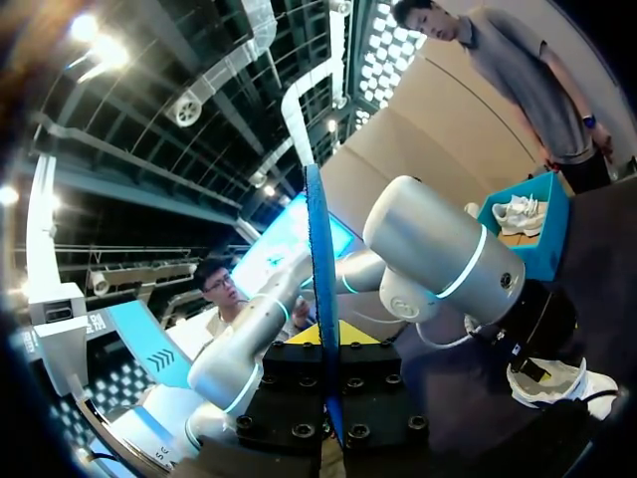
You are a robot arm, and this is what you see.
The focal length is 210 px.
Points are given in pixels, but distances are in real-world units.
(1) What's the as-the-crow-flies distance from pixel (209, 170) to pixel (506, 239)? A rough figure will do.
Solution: Roughly 7.1 metres.
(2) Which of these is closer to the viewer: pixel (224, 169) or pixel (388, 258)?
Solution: Should be pixel (388, 258).
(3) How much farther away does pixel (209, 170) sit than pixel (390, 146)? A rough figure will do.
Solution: Depth difference is 3.5 metres.
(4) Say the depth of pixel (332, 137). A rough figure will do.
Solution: Close to 7.3 metres.
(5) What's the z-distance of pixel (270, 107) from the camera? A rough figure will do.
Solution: About 5.4 metres.
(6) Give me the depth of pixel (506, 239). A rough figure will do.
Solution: It's about 0.6 metres away.
